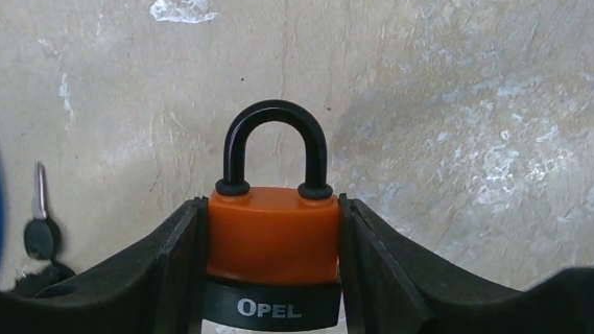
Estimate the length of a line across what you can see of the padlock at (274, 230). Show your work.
Real span ≈ 7.2 cm
Opposite edges: (271, 330), (280, 100)
Span in the image = √((280 − 271)² + (330 − 100)²) = 230 px
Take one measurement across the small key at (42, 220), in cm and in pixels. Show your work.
Real span ≈ 5.4 cm
Opposite edges: (42, 165), (42, 259)
Span in the image = 259 − 165 = 94 px
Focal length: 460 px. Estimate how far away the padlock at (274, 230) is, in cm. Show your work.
Depth = focal length × real span ÷ span in the image = 460 × 7.2 ÷ 230 = 14.4 cm
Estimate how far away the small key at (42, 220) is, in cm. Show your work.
Depth = focal length × real span ÷ span in the image = 460 × 5.4 ÷ 94 = 26.4 cm
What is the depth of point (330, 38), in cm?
20.8
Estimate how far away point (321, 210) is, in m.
0.139
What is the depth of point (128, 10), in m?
0.224
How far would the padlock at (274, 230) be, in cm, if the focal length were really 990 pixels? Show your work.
Depth = focal length × real span ÷ span in the image = 990 × 7.2 ÷ 230 = 31.0 cm
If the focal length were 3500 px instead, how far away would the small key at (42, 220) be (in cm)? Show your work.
Depth = focal length × real span ÷ span in the image = 3500 × 5.4 ÷ 94 = 201.1 cm
